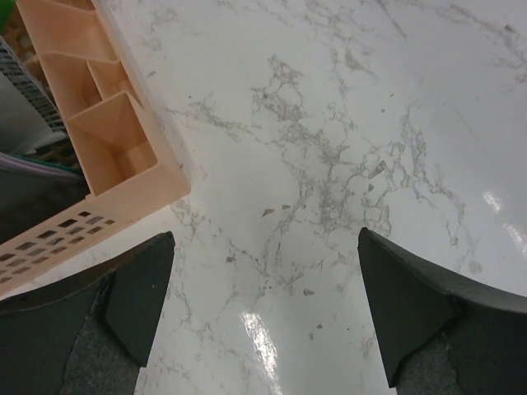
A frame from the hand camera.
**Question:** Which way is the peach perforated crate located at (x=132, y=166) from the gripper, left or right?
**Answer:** left

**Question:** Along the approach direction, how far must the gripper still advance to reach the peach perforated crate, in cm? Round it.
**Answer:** 18 centimeters

